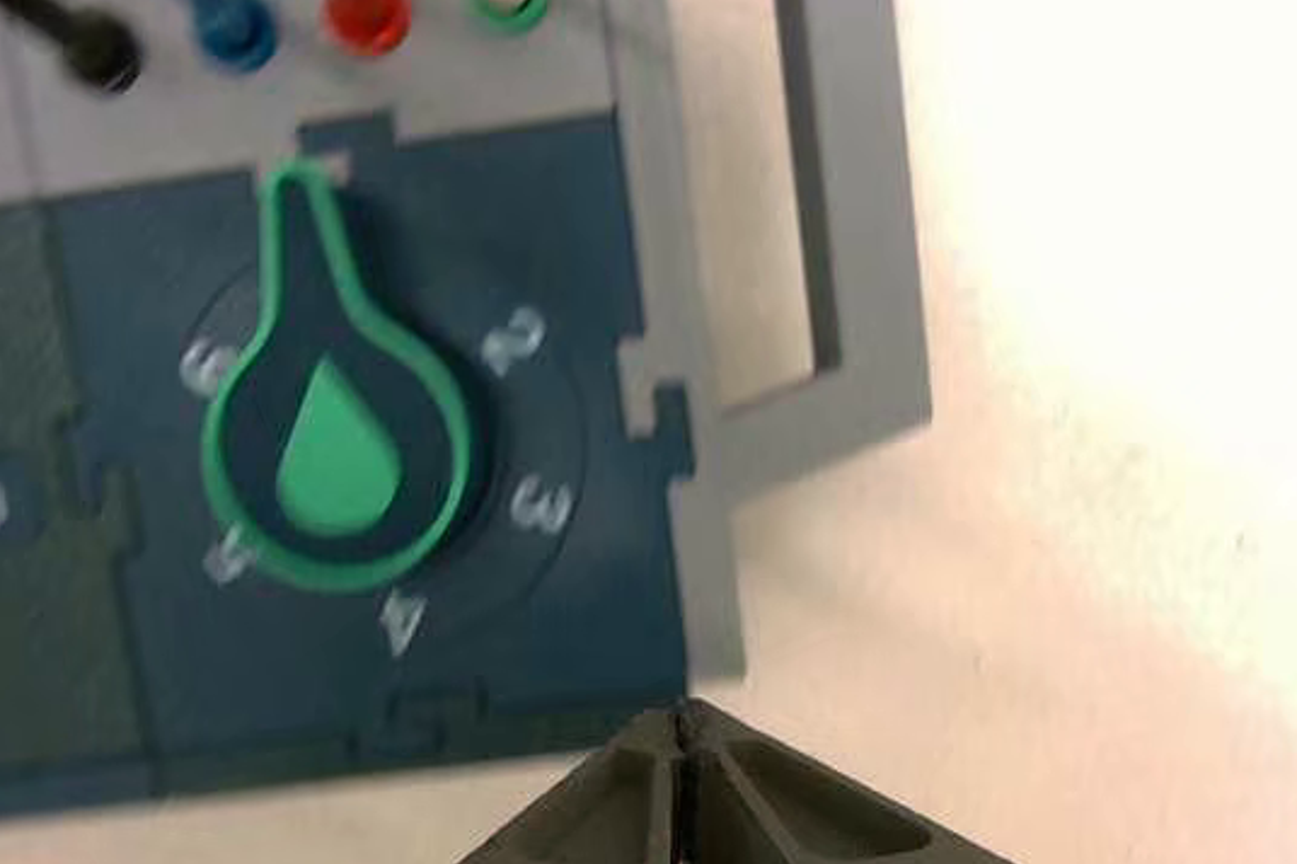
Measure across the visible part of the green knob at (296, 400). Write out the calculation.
True size ≈ 3.8 cm
Opposite edges: (203, 460), (407, 330)
Size in the image = √((407 − 203)² + (460 − 330)²) = 242 px
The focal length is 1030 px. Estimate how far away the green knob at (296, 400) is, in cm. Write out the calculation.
Distance from the camera = focal length × true size ÷ size in the image = 1030 × 3.8 ÷ 242 = 16.2 cm
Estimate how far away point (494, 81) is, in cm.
17.3
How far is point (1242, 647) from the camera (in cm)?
27.4
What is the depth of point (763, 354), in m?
0.25
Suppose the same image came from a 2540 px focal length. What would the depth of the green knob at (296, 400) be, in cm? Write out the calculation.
Distance from the camera = focal length × true size ÷ size in the image = 2540 × 3.8 ÷ 242 = 39.9 cm
